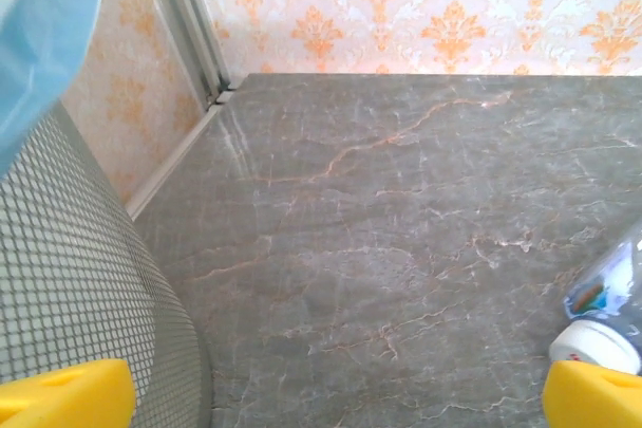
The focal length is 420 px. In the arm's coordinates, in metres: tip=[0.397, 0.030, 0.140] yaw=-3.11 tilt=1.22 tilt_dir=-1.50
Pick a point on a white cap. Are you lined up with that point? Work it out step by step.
White cap: at (587, 340)
Spot straight below the gripper: below the picture
Gap right in the picture ≈ 0.099 m
Gap up in the picture ≈ 0.048 m
Picture right, in the arm's axes = (cos(yaw), sin(yaw)) = (cos(-3.11), sin(-3.11)) = (-1.000, -0.032)
Picture up, in the arm's axes = (-sin(yaw), cos(yaw)) = (0.032, -1.000)
Move = gap right · picture right + gap up · picture up = 0.099 · (-1.000, -0.032) + 0.048 · (0.032, -1.000) = (-0.097, -0.051) m
Goal = tip + move = (0.397, 0.030) + (-0.097, -0.051) = (0.300, -0.021) m
Distance to move = √((-0.097)² + (-0.051)²) = 0.110 m
Lined up (within 0.02 m)? 0.110 ≥ 0.02, so no
